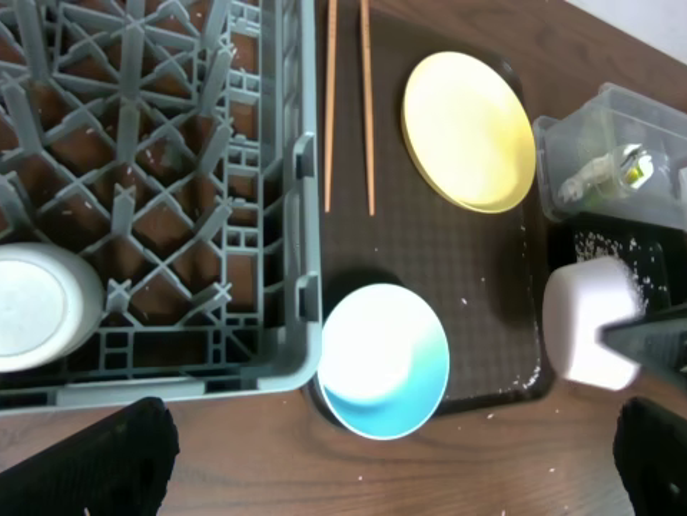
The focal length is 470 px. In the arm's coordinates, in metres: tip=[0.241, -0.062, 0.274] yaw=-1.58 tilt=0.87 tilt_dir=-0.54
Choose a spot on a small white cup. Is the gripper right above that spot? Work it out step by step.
Small white cup: pixel (15, 298)
Going straight down, the gripper lands at: (205, 397)
Error right in the picture ≈ -0.089 m
Error up in the picture ≈ 0.043 m
Picture right, in the arm's axes = (cos(yaw), sin(yaw)) = (cos(-1.58), sin(-1.58)) = (-0.009, -1.000)
Picture up, in the arm's axes = (-sin(yaw), cos(yaw)) = (1.000, -0.009)
Move = error right · picture right + error up · picture up = -0.089 · (-0.009, -1.000) + 0.043 · (1.000, -0.009) = (0.044, 0.089) m
Target = tip + move = (0.241, -0.062) + (0.044, 0.089) = (0.285, 0.027) m
Distance to move = √(0.044² + 0.089²) = 0.099 m
Lined up (within 0.02 m)? 0.099 ≥ 0.02, so no
